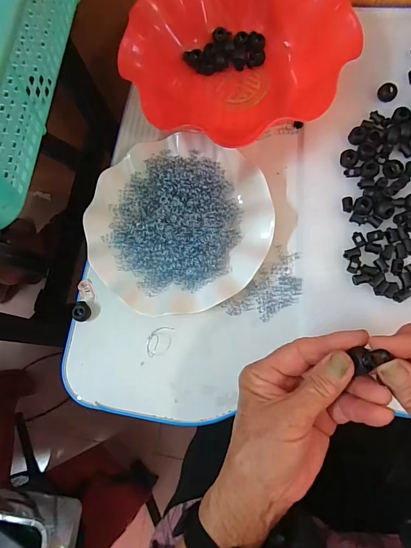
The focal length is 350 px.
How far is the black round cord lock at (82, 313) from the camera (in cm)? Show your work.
Opposite edges: (81, 301), (81, 322)
Physical span ≈ 2.1 cm
Span in pixels = 322 − 301 = 21 px
Distance from the camera = focal length × physical span ÷ span in pixels = 350 × 2.1 ÷ 21 = 35.0 cm
